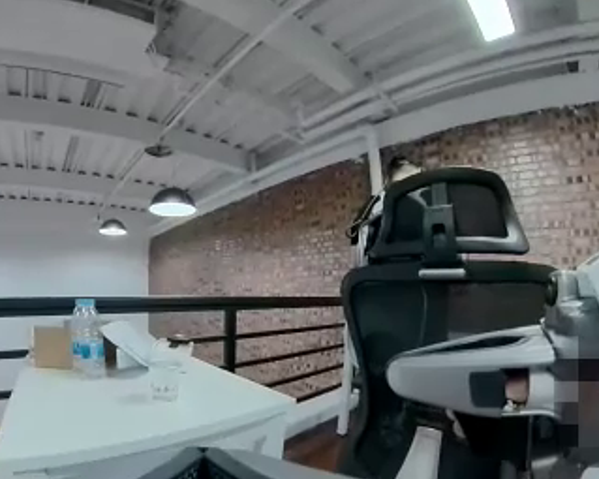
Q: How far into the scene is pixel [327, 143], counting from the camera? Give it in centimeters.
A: 305.0
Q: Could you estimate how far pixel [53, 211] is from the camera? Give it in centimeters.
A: 442.5
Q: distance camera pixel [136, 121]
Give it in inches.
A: 110.8
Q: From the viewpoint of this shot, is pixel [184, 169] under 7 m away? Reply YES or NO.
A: YES.
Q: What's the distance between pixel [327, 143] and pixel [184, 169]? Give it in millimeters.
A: 2524
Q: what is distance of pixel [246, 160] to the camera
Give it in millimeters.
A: 3923
